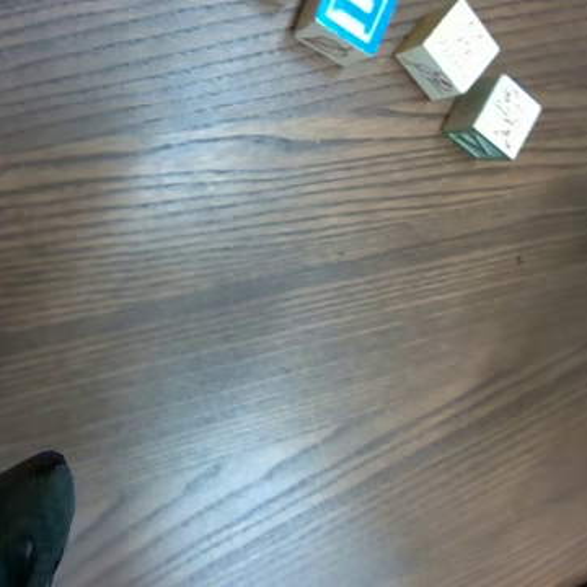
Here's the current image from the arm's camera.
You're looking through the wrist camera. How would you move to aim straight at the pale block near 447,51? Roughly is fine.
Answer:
5 cm to the right / 7 cm up.
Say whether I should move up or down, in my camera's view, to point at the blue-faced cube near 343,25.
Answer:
Up.
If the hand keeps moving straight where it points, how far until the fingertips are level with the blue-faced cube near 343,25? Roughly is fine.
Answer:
17 cm.
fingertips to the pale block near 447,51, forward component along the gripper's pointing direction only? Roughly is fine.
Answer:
19 cm.
